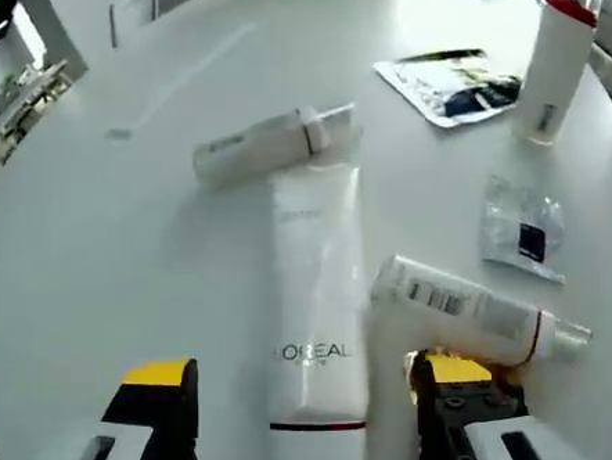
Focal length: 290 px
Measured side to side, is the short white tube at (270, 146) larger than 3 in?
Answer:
No
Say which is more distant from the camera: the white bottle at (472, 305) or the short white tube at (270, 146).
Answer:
short white tube
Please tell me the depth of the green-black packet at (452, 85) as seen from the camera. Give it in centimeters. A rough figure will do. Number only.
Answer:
22
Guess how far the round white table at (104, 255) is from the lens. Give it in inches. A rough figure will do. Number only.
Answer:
8
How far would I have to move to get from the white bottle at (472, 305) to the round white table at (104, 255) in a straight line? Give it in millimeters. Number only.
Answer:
252
